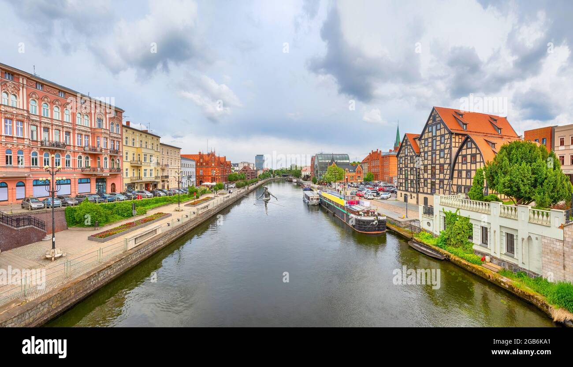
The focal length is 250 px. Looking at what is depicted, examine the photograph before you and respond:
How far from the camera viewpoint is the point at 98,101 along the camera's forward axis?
3634 centimetres

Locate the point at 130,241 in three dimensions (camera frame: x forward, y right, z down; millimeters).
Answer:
(17969, -11419, 4268)

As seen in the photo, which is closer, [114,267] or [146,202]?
[114,267]

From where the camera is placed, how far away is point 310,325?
10820 millimetres

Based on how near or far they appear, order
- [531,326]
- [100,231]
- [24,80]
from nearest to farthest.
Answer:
[531,326] → [100,231] → [24,80]

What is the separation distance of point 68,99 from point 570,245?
4765 centimetres

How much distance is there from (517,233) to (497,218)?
159 cm

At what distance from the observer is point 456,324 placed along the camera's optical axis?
35.9 ft

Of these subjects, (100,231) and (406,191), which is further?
(406,191)

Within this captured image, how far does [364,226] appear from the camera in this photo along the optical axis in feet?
88.1

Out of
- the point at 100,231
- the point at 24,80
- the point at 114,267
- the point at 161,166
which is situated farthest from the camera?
the point at 161,166

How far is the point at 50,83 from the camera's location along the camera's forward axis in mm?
28891

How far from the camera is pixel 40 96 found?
28.3 m

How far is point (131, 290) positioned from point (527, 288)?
68.8 feet

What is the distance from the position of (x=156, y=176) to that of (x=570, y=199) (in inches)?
2371

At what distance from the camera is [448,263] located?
1778 cm

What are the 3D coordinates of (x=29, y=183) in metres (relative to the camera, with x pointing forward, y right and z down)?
(27.66, -28.88, -0.02)

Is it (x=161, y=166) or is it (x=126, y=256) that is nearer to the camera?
(x=126, y=256)

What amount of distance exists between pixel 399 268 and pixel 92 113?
43.6 meters

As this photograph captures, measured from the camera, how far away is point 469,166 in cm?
3059

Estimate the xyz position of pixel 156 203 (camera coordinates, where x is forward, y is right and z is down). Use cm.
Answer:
(3644, -1930, 291)

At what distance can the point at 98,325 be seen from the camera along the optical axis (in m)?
10.7
